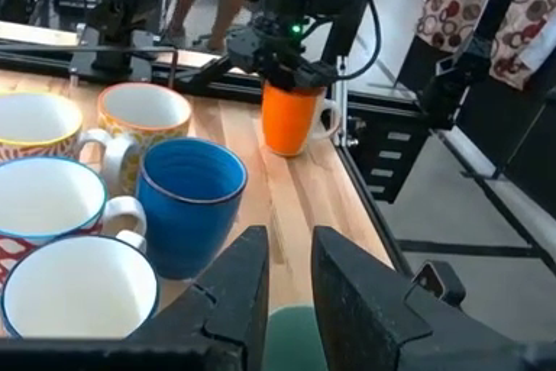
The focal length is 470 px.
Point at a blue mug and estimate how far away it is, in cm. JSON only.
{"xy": [193, 171], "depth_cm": 41.8}
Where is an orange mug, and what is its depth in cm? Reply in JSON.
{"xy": [293, 109], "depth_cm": 66.0}
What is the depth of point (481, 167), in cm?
279.3
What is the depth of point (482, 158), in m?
2.849
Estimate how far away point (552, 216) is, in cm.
243.3
